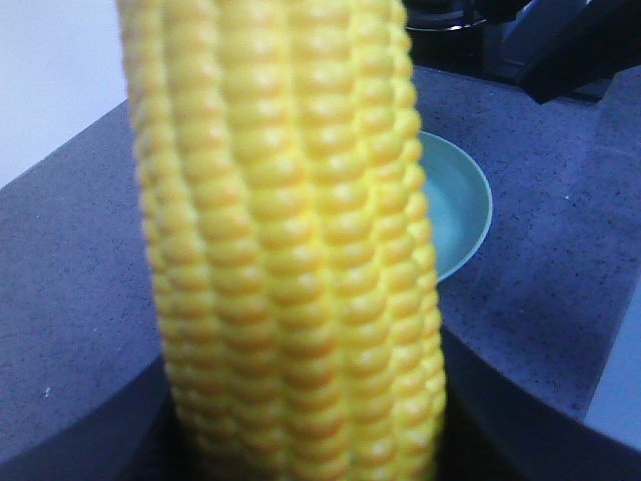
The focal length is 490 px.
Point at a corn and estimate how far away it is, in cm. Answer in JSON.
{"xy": [276, 122], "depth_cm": 7.0}
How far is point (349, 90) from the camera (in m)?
0.072
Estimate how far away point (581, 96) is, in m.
0.493
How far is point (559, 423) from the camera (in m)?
0.070
